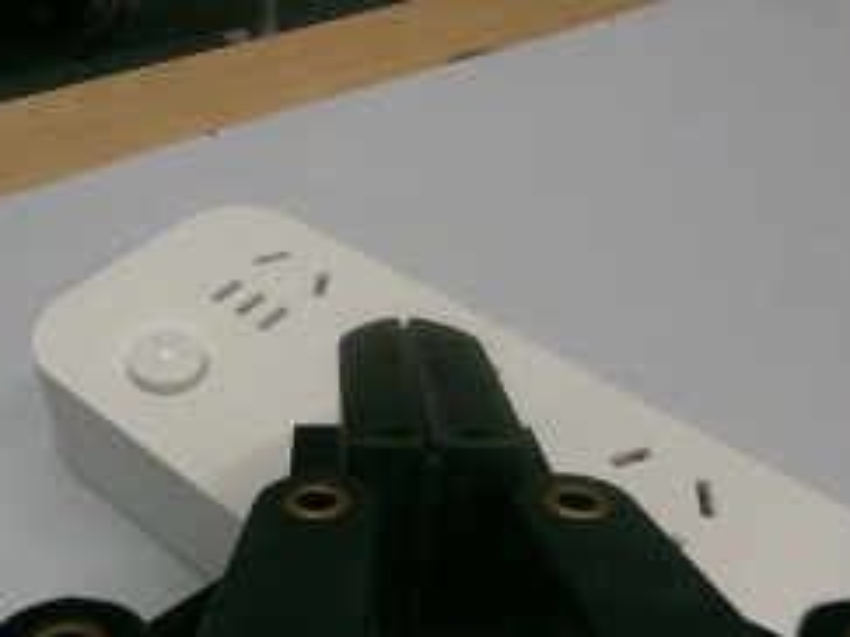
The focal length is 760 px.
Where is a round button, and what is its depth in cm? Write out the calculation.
Location: (166, 362)
Endpoints: (130, 374), (203, 350)
Size in the image = √((203 − 130)² + (374 − 350)²) = 77 px
True size ≈ 1.4 cm
Distance from the camera = focal length × true size / size in the image = 760 × 1.4 / 77 = 13.8 cm
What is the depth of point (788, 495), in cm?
13.2
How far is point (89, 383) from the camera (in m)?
0.140
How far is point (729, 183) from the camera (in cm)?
25.9
